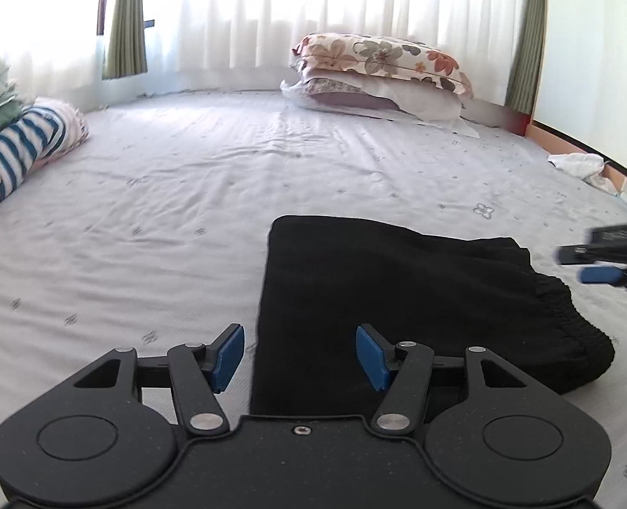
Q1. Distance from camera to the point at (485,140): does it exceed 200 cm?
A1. no

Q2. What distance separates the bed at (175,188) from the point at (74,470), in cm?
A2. ~46.6 cm

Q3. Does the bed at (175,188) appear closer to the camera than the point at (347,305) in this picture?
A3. no

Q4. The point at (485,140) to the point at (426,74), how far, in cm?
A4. ~35.3 cm

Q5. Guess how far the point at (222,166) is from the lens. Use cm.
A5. ~52.7 cm

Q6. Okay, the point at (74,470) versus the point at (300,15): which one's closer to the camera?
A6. the point at (74,470)

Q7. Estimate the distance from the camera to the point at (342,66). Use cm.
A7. ~102.0 cm

